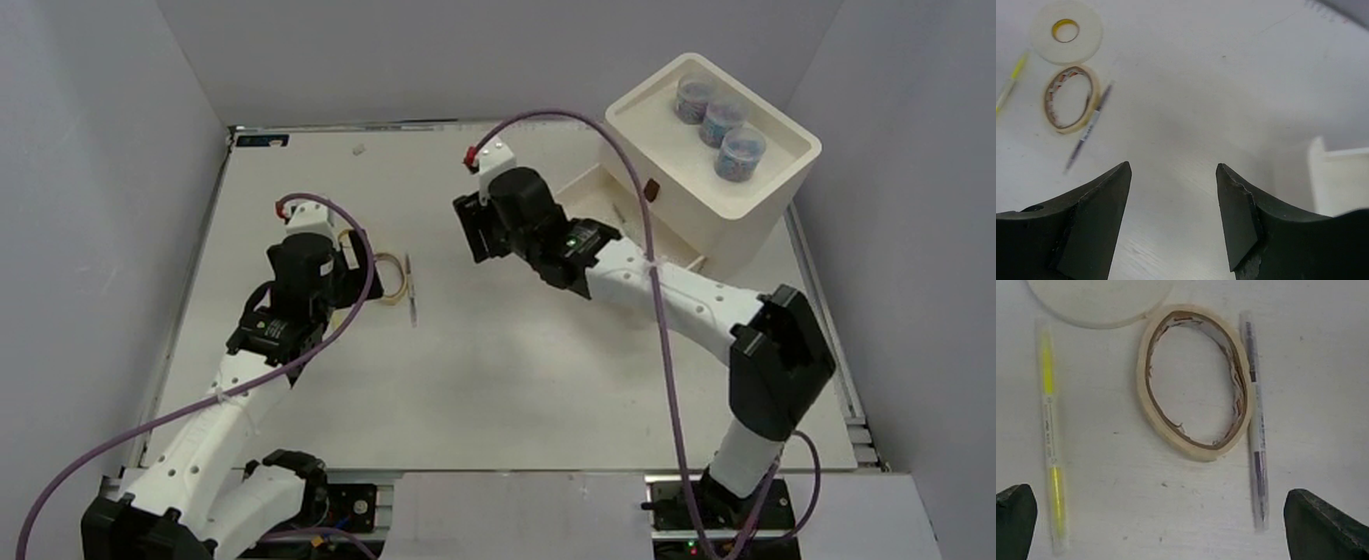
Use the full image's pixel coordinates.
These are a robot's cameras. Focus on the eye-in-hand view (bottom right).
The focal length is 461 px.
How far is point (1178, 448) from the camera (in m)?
0.30
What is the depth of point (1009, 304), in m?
0.31
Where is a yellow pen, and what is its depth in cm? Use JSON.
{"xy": [1049, 436], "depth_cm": 29.9}
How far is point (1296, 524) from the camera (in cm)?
13.6
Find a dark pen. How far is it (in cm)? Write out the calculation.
Pixel: (1254, 418)
Opposite edges: (1248, 312), (1263, 530)
Size in the image = √((1263 − 1248)² + (530 − 312)²) = 219 px
Physical size ≈ 15.4 cm
Depth = focal length × physical size ÷ size in the image = 461 × 15.4 ÷ 219 = 32.4 cm
